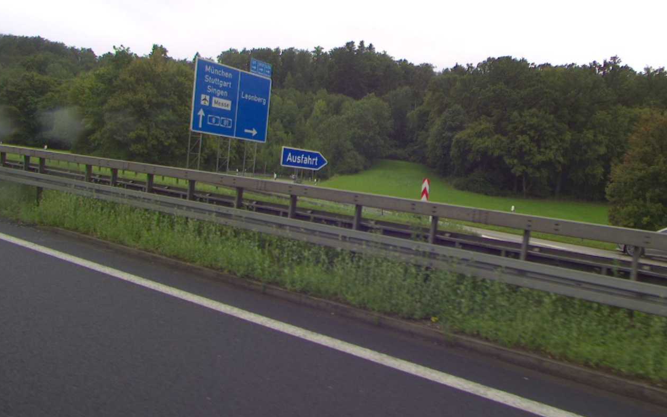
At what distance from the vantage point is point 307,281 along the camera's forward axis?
752 centimetres

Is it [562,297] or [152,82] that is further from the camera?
[152,82]

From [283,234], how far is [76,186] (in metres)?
6.08

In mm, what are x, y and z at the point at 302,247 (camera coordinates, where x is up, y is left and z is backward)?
(-636, 518, -8902)

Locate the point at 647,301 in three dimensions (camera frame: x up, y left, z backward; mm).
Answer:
(-970, -3391, -5392)

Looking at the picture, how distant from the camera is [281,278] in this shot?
7.78 metres

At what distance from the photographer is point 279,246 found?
340 inches

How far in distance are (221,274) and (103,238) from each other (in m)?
3.41

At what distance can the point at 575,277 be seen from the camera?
5.86 m

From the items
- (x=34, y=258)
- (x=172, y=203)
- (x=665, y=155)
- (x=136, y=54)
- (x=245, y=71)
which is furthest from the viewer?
(x=136, y=54)

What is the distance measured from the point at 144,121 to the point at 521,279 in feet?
155

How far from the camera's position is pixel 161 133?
48313 millimetres

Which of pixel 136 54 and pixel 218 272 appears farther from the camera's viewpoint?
pixel 136 54

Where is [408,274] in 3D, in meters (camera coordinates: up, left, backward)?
(-0.90, -1.07, -7.36)

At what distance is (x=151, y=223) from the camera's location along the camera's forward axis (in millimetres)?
10474

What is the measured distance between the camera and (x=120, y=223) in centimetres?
1037

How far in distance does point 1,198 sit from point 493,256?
12.3 metres

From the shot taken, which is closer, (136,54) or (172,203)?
(172,203)

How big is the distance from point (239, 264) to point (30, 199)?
858cm

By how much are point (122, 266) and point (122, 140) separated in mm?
42995

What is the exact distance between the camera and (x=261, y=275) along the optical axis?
789cm

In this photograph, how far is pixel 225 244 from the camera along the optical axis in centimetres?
912

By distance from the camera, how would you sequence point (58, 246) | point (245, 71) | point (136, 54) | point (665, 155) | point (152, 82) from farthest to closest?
point (136, 54), point (152, 82), point (245, 71), point (665, 155), point (58, 246)
